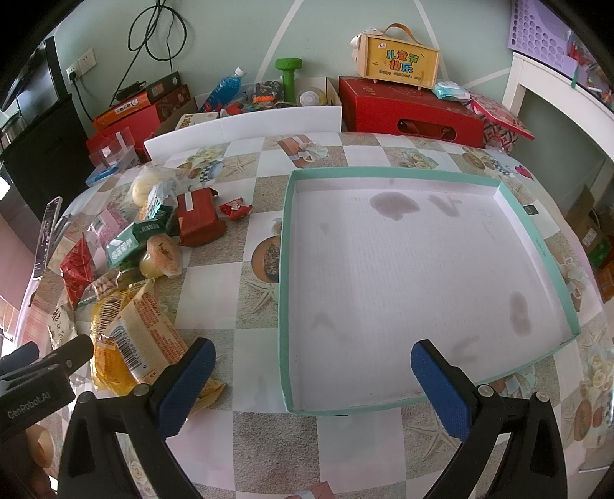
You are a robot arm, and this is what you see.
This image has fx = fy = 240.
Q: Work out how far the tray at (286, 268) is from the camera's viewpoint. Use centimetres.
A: Around 18.0cm
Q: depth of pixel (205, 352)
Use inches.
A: Around 3.7in
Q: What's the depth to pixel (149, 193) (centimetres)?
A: Around 23.5cm
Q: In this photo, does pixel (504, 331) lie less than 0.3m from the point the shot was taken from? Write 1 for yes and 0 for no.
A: 1
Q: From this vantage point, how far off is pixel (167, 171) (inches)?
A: Around 9.8in
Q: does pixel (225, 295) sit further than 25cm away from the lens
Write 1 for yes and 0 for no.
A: 0
